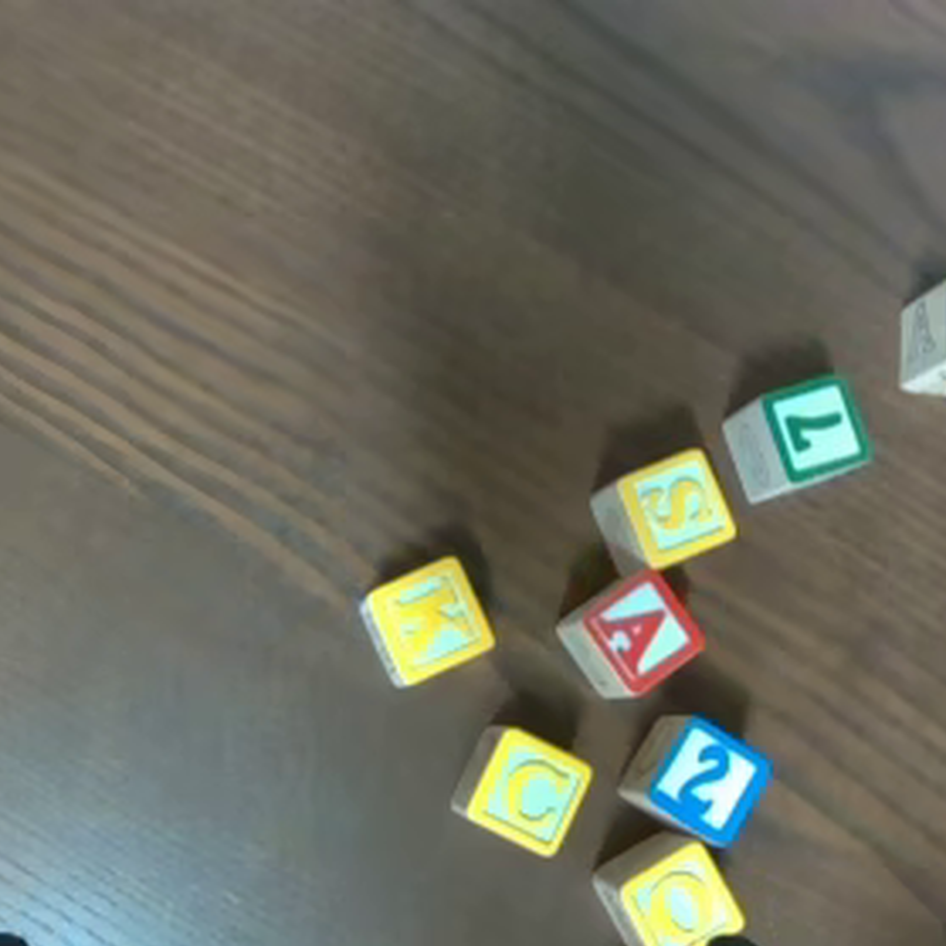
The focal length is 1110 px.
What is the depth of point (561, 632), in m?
0.36
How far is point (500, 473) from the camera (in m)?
0.37
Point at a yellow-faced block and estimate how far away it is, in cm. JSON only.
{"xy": [425, 622], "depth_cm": 32.9}
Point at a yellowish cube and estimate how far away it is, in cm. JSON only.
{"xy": [666, 520], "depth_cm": 33.7}
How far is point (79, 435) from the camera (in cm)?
35.6
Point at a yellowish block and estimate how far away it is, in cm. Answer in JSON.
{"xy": [666, 893], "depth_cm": 32.7}
